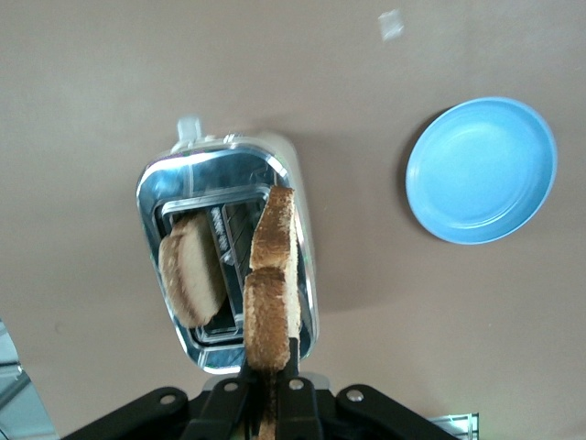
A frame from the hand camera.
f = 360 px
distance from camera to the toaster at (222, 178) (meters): 0.32
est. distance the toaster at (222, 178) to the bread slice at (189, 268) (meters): 0.09
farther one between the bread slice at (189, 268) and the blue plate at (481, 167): blue plate
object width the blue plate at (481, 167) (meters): 0.20
